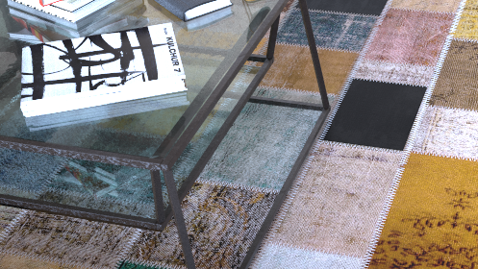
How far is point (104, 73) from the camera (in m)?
1.663
